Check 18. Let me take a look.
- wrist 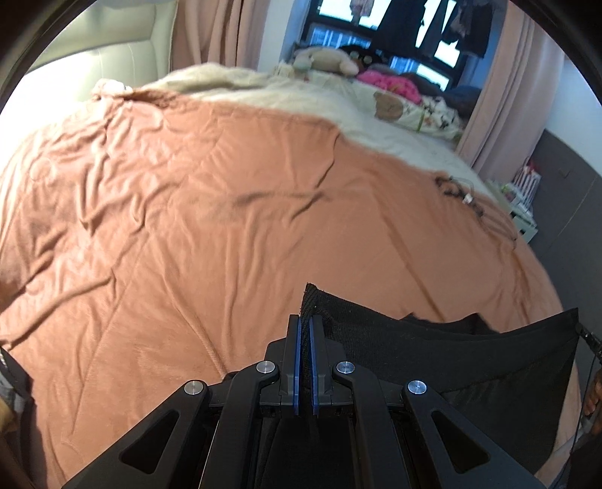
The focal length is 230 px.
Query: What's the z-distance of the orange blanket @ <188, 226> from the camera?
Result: 12.3 in
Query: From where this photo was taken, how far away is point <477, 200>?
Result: 25.0 in
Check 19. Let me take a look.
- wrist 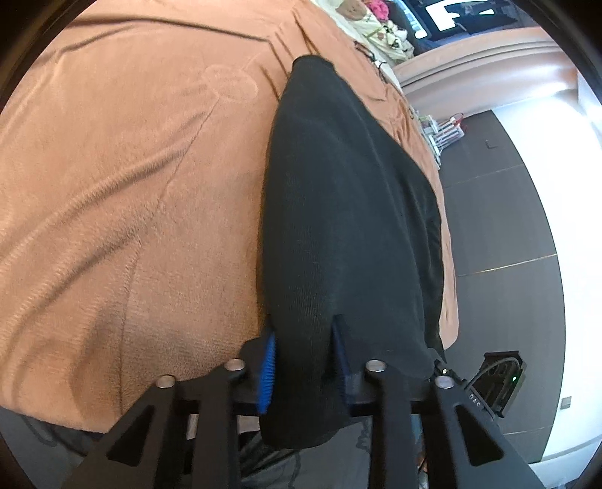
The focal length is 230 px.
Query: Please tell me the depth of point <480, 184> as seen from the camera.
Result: 49.7 in
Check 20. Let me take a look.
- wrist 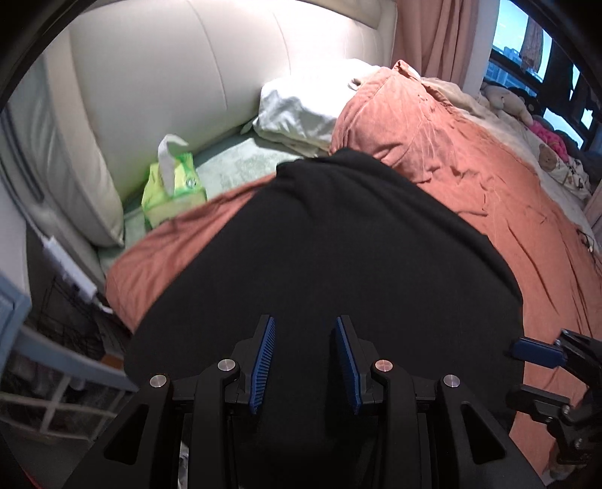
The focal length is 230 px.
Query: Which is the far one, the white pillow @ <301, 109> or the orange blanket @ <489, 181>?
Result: the orange blanket
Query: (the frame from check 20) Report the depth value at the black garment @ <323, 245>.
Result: 6.9 in
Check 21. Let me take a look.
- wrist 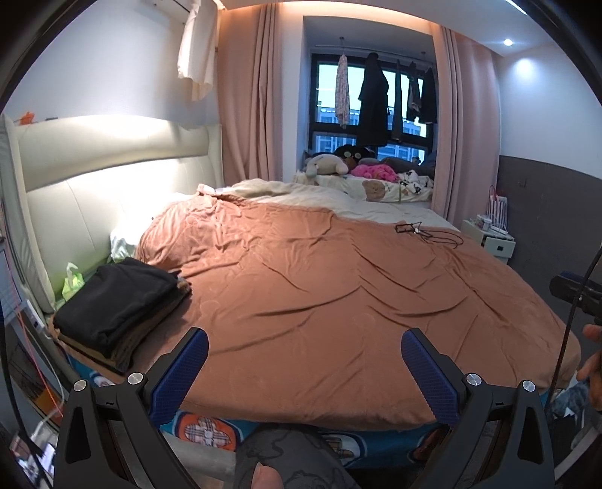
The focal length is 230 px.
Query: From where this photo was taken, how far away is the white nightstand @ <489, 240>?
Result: 51.9 in
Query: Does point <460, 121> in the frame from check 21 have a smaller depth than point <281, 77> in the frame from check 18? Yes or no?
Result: no
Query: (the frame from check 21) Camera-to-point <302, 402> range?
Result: 12.4 in
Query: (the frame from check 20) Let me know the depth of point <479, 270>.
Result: 6.4 in
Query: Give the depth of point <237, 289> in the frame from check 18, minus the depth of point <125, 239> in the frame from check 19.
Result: 7.8 in
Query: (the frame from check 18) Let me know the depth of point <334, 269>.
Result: 12.7 in
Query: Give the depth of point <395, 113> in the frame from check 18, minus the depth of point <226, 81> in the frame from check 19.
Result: 36.7 in
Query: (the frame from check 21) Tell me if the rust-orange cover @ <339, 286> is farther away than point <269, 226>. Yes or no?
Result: no
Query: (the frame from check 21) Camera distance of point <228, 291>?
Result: 24.0 in
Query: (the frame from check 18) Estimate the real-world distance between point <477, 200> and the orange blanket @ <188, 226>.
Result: 34.5 in
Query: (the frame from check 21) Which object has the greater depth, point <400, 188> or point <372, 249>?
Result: point <400, 188>
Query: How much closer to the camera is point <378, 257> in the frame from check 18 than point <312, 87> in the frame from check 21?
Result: 68.6 in
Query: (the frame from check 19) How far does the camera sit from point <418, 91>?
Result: 45.8 in
